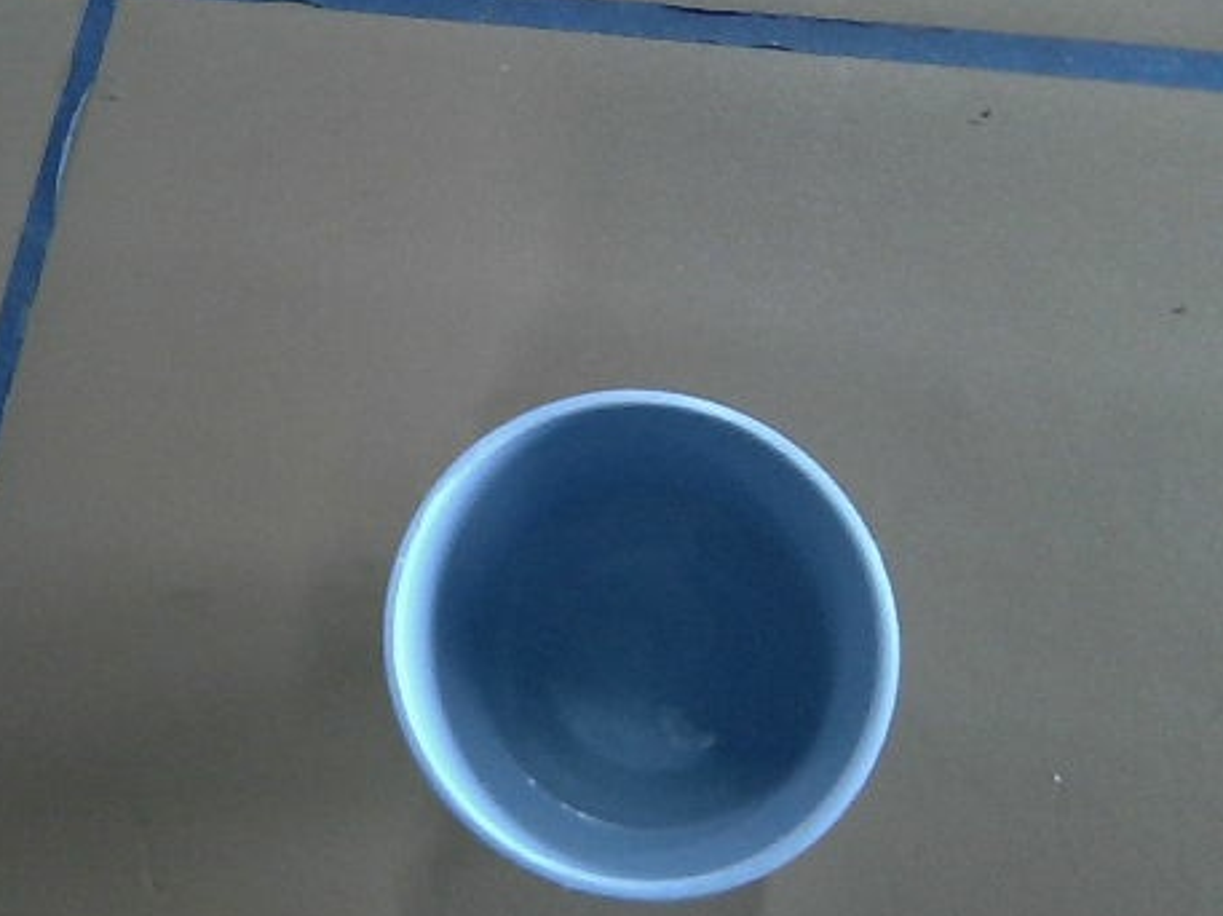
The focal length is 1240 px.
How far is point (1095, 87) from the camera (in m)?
0.30
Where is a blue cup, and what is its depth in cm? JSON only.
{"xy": [646, 625], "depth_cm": 28.5}
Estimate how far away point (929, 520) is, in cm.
28.8
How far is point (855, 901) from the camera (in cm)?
27.7
